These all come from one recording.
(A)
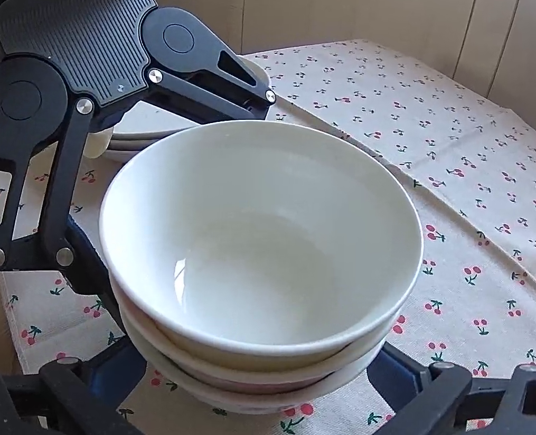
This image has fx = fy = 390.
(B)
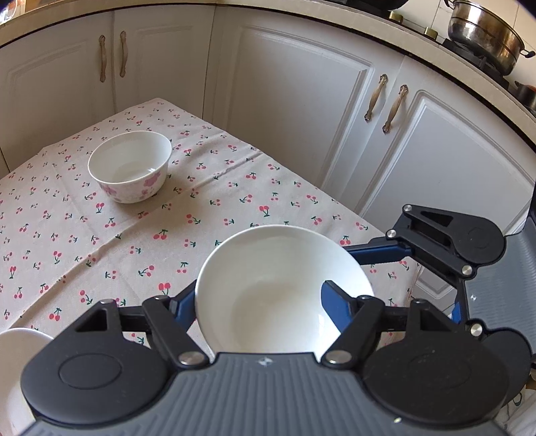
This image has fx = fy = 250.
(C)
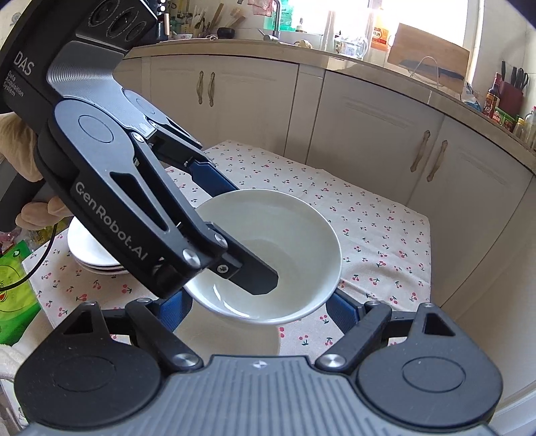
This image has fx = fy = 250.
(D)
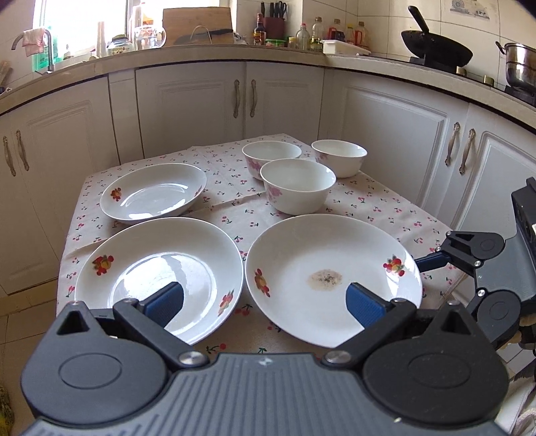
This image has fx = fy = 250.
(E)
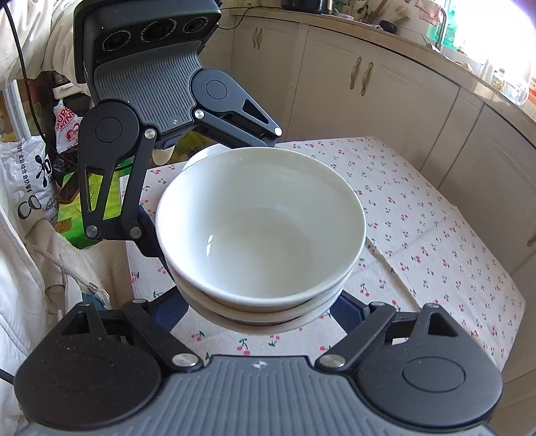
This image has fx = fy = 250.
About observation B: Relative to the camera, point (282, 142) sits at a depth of eighty-two centimetres.
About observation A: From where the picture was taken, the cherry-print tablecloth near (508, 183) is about thirty-three centimetres away.
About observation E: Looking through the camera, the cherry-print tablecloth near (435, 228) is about thirty-seven centimetres away.
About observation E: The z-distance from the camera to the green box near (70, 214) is fifty-seven centimetres.
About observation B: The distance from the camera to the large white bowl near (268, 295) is seventeen centimetres.
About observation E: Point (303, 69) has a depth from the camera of one hundred two centimetres.
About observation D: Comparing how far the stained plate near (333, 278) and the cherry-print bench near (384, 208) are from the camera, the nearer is the stained plate.
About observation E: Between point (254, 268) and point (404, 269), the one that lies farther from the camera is point (404, 269).
